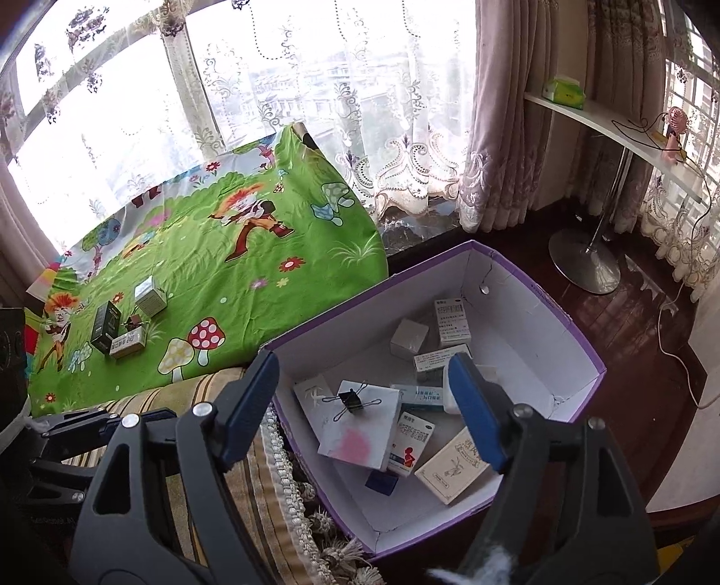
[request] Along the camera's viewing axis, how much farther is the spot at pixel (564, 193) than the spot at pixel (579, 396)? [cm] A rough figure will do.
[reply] Roughly 100 centimeters.
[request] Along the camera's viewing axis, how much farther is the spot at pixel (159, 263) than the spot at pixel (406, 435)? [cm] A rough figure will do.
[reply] Roughly 17 centimeters.
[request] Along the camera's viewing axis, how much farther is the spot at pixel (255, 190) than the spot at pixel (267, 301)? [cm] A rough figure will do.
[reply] Roughly 22 centimeters.
